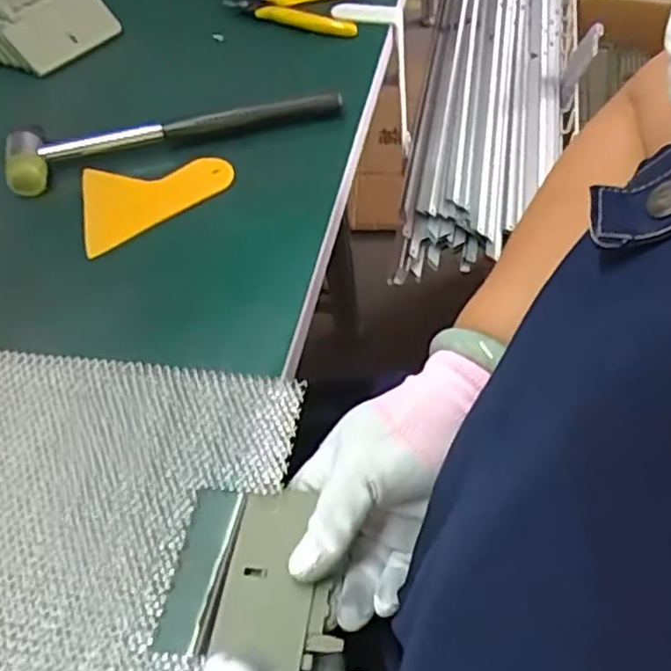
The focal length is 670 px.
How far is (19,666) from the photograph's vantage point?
313 millimetres

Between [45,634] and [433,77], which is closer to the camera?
[45,634]

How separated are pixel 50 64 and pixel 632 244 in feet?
1.77

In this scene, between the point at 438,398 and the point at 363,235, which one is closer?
the point at 438,398

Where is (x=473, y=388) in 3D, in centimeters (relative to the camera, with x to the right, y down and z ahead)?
(7.0, 2.6, 32.7)

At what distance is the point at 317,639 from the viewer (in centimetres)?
31.3

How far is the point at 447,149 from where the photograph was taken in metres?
0.68

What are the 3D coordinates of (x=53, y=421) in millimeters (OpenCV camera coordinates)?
(-146, 45, 382)

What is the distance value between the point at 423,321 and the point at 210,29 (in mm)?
333

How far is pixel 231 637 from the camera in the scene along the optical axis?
1.019 ft

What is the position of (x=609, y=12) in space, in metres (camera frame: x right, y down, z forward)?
(0.433, -0.508, 0.994)

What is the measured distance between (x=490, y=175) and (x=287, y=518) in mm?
450

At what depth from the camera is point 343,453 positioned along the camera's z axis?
334 millimetres

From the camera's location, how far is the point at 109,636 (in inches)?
12.55

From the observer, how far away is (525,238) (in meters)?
0.36

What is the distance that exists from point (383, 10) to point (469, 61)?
216 millimetres

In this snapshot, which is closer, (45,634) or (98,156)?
(45,634)

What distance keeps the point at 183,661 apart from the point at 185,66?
1.660 ft

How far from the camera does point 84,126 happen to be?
621 millimetres

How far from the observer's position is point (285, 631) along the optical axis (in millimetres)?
313

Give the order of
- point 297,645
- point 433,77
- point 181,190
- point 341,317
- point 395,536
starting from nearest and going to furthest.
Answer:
point 297,645
point 395,536
point 181,190
point 341,317
point 433,77

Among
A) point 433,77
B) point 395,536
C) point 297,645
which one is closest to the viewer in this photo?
point 297,645

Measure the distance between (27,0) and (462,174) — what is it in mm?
403
